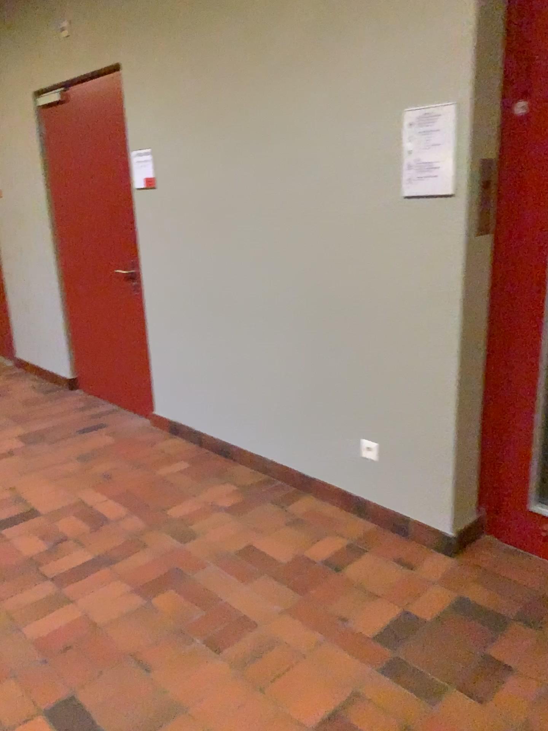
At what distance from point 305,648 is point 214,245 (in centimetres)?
198

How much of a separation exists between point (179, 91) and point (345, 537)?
232 cm

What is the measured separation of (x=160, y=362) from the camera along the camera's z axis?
381 centimetres

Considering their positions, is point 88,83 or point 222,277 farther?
point 88,83

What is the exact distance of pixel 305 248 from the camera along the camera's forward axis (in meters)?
2.70

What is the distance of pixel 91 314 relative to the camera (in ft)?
14.4

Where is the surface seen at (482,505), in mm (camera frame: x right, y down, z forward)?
(873, 616, 2531)

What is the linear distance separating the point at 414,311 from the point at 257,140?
43.6 inches

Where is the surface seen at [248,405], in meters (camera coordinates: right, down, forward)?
(-0.13, 0.26, 3.23)

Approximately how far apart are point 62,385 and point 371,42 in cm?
364

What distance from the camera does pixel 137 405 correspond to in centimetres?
415

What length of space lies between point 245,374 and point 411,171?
4.58ft

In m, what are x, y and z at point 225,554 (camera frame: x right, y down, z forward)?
(-0.20, 0.81, 2.52)

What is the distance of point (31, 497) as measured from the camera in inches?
120

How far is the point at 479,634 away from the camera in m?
2.01

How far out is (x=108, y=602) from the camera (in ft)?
7.32

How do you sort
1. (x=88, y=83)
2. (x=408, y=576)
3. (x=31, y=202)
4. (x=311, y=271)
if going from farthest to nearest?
(x=31, y=202), (x=88, y=83), (x=311, y=271), (x=408, y=576)

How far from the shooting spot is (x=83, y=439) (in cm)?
375

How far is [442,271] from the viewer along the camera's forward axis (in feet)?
7.31

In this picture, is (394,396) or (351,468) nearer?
(394,396)

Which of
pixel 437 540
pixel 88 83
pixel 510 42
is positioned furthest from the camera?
pixel 88 83

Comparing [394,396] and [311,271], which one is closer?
[394,396]

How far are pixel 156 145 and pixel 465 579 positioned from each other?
104 inches
